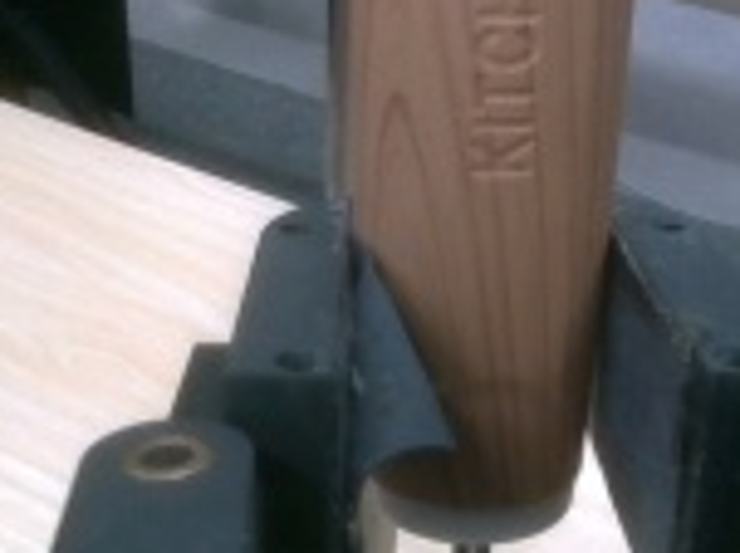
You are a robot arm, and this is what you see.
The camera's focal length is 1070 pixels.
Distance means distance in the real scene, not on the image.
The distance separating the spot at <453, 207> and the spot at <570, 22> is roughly 18 mm.
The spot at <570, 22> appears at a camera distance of 86 mm.
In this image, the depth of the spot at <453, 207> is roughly 92 mm.
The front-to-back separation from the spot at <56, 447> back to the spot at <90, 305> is 73 mm.
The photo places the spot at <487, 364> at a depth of 96 mm.
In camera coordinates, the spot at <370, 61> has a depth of 91 mm.
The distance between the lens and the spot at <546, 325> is 95 mm.
